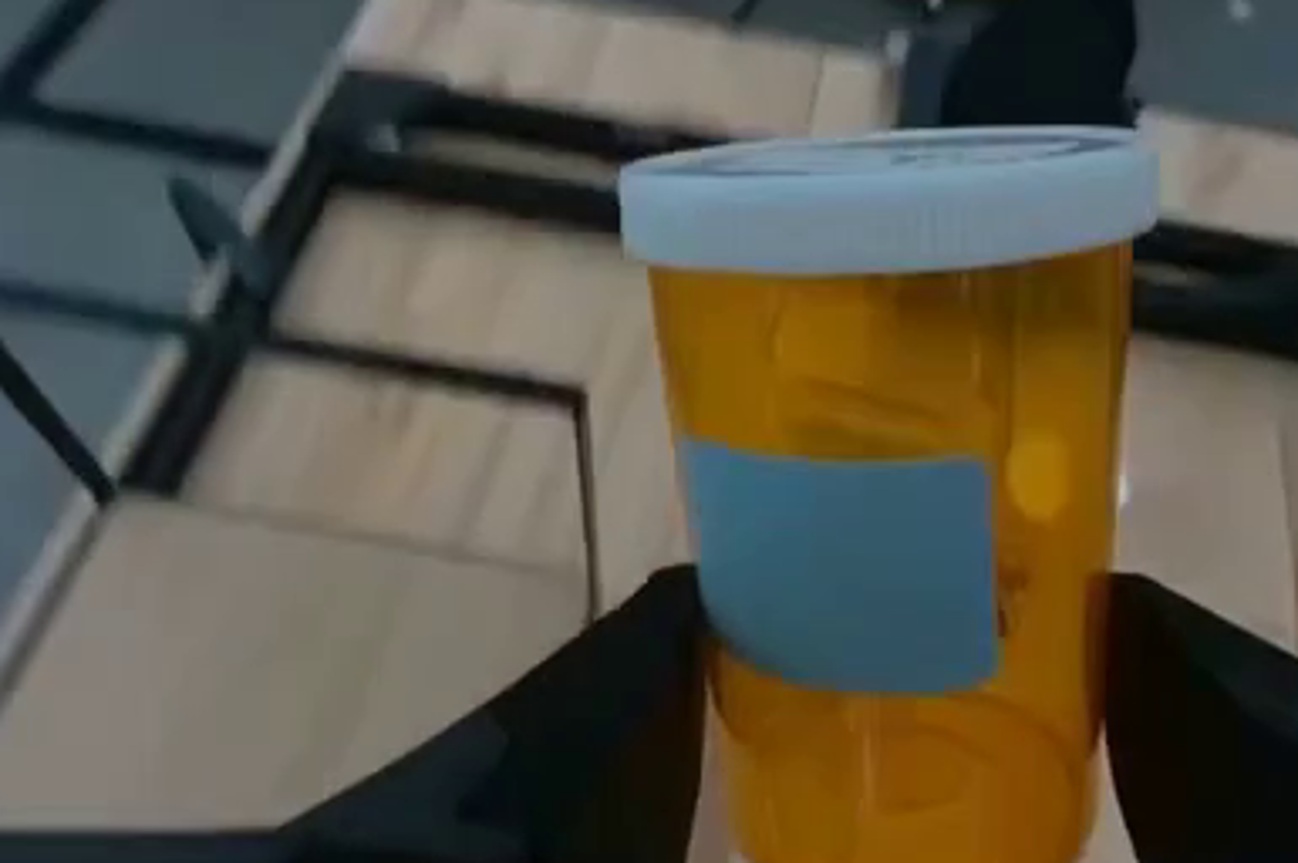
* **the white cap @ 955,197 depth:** 7.5 cm.
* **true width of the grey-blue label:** 2.6 cm.
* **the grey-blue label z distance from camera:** 8.6 cm.
